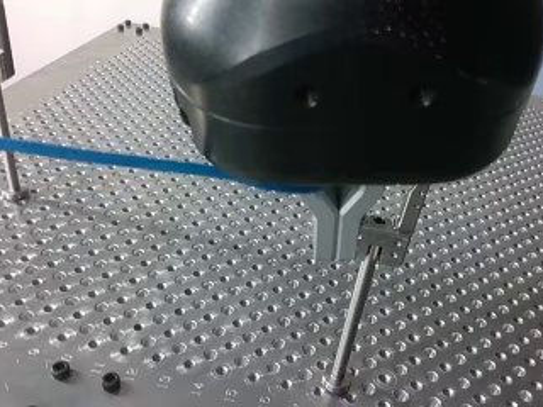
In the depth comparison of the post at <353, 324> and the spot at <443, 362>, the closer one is the post at <353, 324>.
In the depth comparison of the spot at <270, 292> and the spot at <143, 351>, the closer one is the spot at <143, 351>.
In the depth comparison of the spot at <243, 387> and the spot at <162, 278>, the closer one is the spot at <243, 387>.
